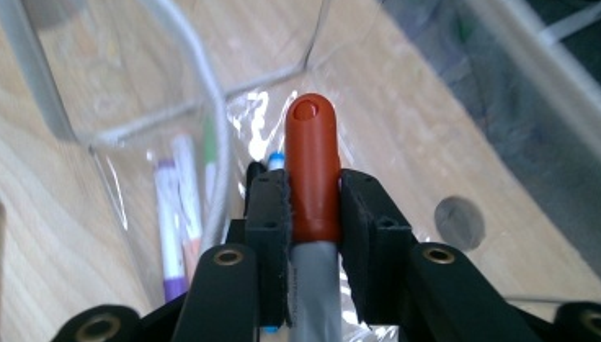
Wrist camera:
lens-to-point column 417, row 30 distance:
38.6 cm
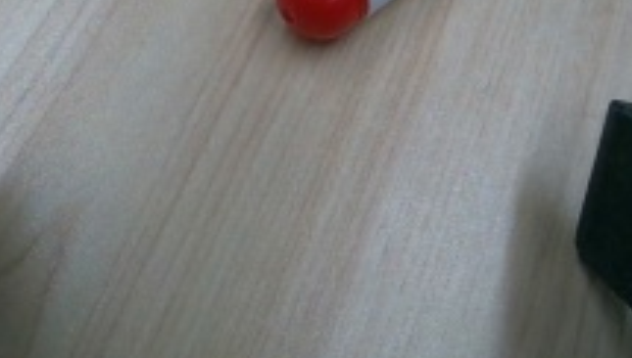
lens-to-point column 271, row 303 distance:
9.3 cm
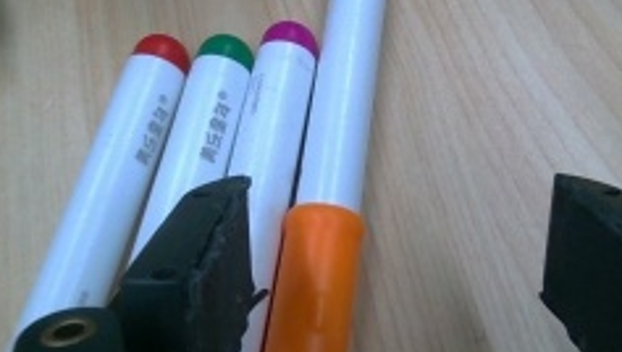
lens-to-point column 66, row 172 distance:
14.5 cm
